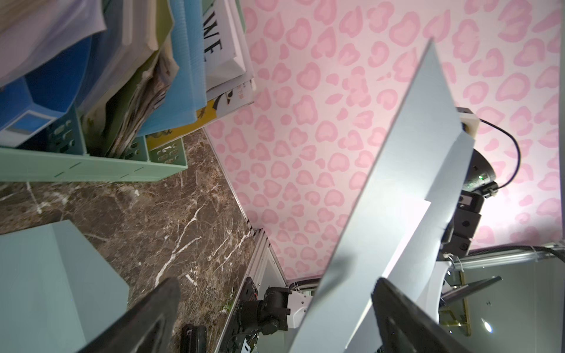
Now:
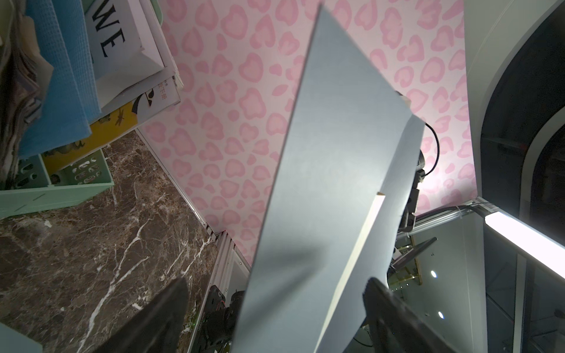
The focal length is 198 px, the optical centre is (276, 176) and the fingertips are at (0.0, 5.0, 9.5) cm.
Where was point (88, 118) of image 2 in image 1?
[196, 108]
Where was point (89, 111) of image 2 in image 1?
[198, 103]
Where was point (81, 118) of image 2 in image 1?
[191, 108]
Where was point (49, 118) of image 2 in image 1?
[166, 106]
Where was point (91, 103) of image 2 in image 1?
[200, 96]
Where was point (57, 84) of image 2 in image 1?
[177, 80]
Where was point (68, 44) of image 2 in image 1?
[190, 49]
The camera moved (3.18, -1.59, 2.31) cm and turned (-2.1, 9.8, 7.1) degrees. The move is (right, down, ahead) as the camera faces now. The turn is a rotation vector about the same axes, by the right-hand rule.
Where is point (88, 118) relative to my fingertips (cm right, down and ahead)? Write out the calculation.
Match in image 1: (196, 108)
Lens distortion: small
With the camera's turn undone = (196, 108) rotated by (2.1, -9.8, -7.1) degrees = (142, 107)
Shift in x = 142 - 88 = 54 px
Pixels from centre = 142 - 276 = -134 px
Depth = (focal length * move right - pixels from centre * move ahead) / shift = (198 * 3.18 - (-134) * 2.31) / 54 = (629.64 - (-309.54)) / 54 = 939.18 / 54 = 17.4 cm
Right of the camera: about -16.5 cm
Down from the camera: about -4.7 cm
From the fingertips = (right, down, depth) - fingertips = (-16.5, -4.7, 17.4) - (0.0, 5.0, 9.5) = (-16.5, -9.7, 7.9) cm
Between the fingers? no
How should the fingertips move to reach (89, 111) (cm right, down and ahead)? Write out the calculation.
Match in image 1: (198, 103)
Lens distortion: small
With the camera's turn undone = (198, 103) rotated by (2.1, -9.8, -7.1) degrees = (144, 101)
Shift in x = 144 - 89 = 55 px
Pixels from centre = 144 - 276 = -132 px
Depth = (focal length * move right - pixels from centre * move ahead) / shift = (198 * 3.18 - (-132) * 2.31) / 55 = (629.64 - (-304.92)) / 55 = 934.56 / 55 = 17.0 cm
Right of the camera: about -16.0 cm
Down from the camera: about -5.2 cm
From the fingertips = (right, down, depth) - fingertips = (-16.0, -5.2, 17.0) - (0.0, 5.0, 9.5) = (-16.0, -10.2, 7.5) cm
Between the fingers? no
